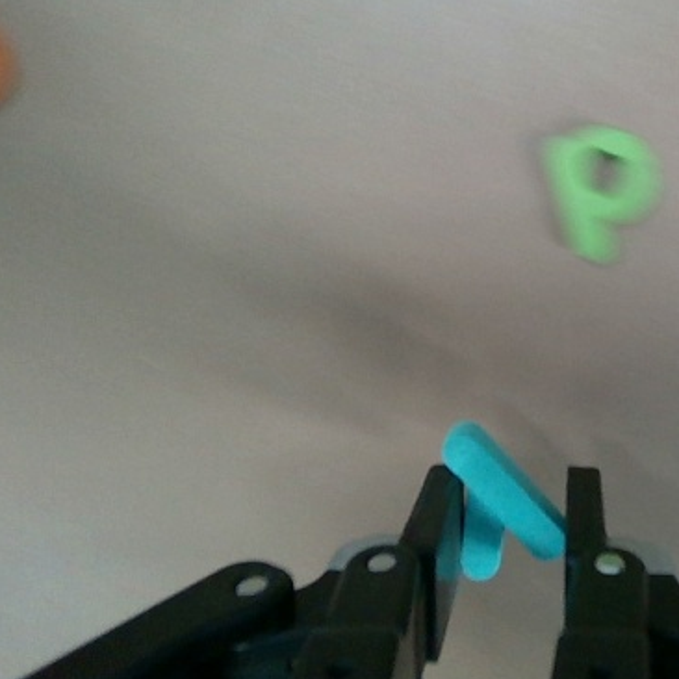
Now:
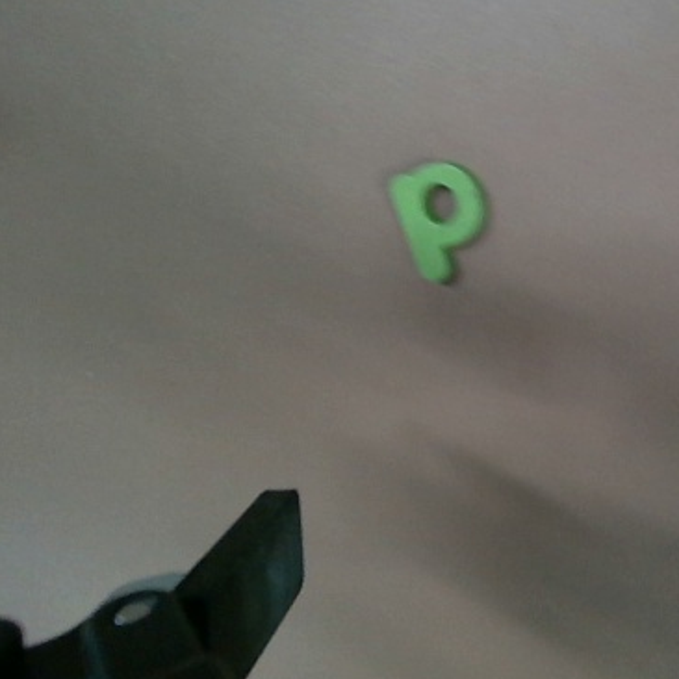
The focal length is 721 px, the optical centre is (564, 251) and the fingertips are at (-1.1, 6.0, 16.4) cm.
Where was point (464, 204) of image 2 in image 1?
[635, 176]
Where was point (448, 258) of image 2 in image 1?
[609, 233]
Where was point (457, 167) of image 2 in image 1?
[630, 136]
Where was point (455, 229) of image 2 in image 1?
[621, 202]
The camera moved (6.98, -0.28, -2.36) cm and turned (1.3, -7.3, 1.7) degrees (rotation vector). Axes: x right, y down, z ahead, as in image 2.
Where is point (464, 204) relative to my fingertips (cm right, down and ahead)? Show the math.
Same point in image 1: (635, 176)
Lens distortion: small
Corrected for the turn = (635, 176) rotated by (-1.3, 7.3, -1.7) degrees = (727, 188)
Disparity in x = 727 − 464 = 263 px
Pixels from centre = 727 − 564 = 163 px
Depth = (focal length × move right − pixels from centre × move ahead) / disparity = (721 × 6.98 − 163 × (-2.36)) / 263 = (5032.58 − (-384.68)) / 263 = 5417.26 / 263 = 20.6 cm
Right of the camera = (x − centre x) × depth / focal length = (464 − 564) × 20.6 / 721 = -2.9 cm
Down from the camera = (y − centre y) × depth / focal length = (204 − 251) × 20.6 / 721 = -1.3 cm
From the fingertips = (right, down, depth) − fingertips = (-2.9, -1.3, 20.6) − (-1.1, 6.0, 16.4) = (-1.8, -7.3, 4.2) cm
Between the fingers? no
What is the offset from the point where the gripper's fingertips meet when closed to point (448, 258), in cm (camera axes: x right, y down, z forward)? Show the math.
Same point in image 1: (609, 233)
Lens distortion: small
Corrected for the turn = (609, 233) rotated by (-1.3, 7.3, -1.7) degrees = (702, 246)
Disparity in x = 702 − 448 = 254 px
Pixels from centre = 702 − 564 = 138 px
Depth = (focal length × move right − pixels from centre × move ahead) / disparity = (721 × 6.98 − 138 × (-2.36)) / 254 = (5032.58 − (-325.68)) / 254 = 5358.26 / 254 = 21.1 cm
Right of the camera = (x − centre x) × depth / focal length = (448 − 564) × 21.1 / 721 = -3.4 cm
Down from the camera = (y − centre y) × depth / focal length = (258 − 251) × 21.1 / 721 = 0.2 cm
From the fingertips = (right, down, depth) − fingertips = (-3.4, 0.2, 21.1) − (-1.1, 6.0, 16.4) = (-2.3, -5.8, 4.7) cm
Between the fingers? no
